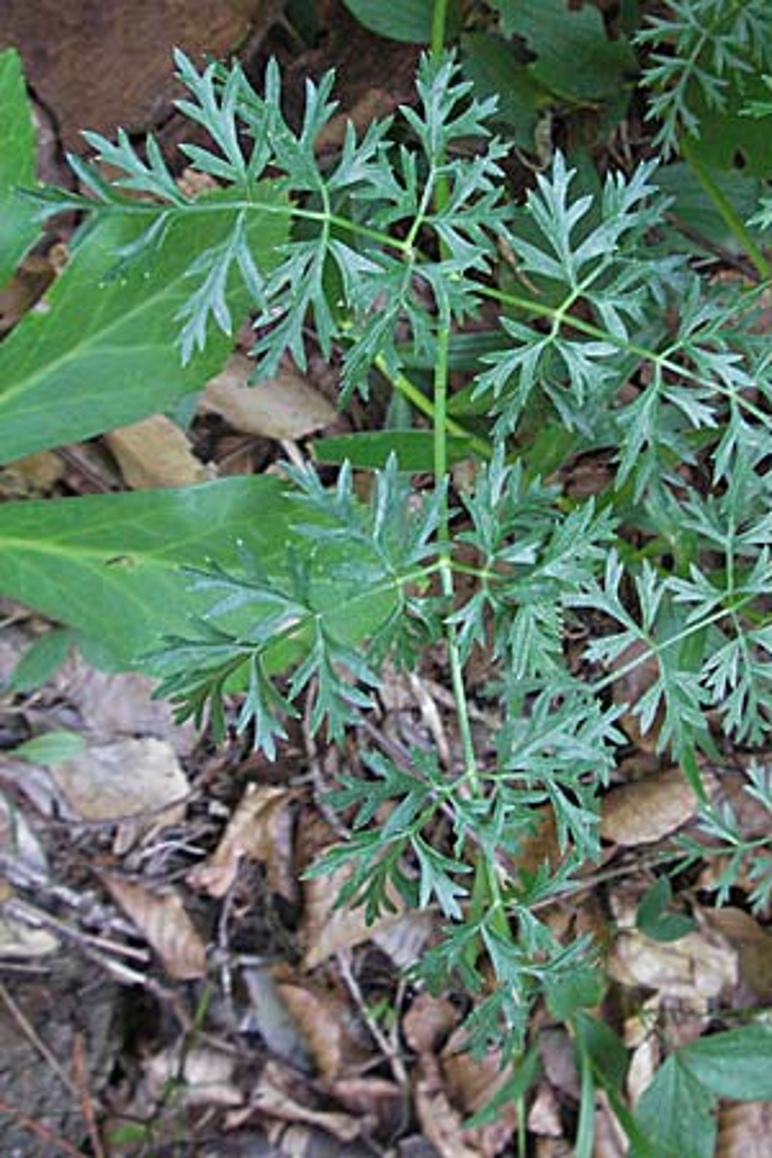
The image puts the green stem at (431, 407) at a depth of 70.6 cm.
